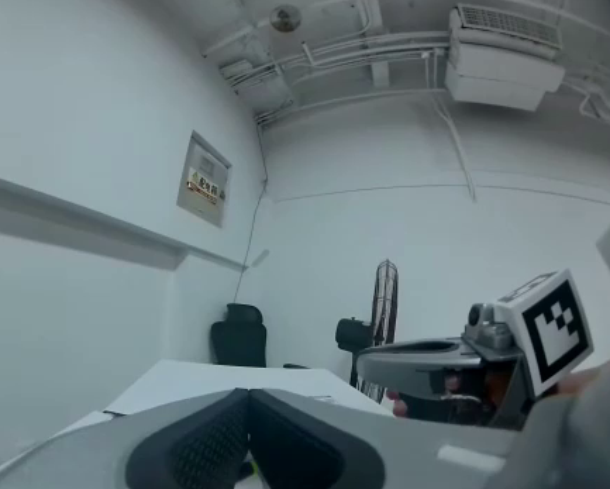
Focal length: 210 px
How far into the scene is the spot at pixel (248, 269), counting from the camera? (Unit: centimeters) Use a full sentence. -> The spot at pixel (248, 269) sits 175.3 centimeters from the camera.
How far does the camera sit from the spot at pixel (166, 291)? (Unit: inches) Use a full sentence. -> The spot at pixel (166, 291) lies at roughly 42.4 inches from the camera.
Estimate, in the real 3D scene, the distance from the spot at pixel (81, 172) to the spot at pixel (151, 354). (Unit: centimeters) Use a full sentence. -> The real-world distance between the spot at pixel (81, 172) and the spot at pixel (151, 354) is approximately 102.3 centimeters.
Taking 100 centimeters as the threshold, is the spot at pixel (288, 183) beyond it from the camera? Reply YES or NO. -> YES
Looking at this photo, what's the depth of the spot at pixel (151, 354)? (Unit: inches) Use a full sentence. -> The range from the camera to the spot at pixel (151, 354) is 35.3 inches.
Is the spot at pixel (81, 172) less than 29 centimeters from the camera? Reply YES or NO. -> NO
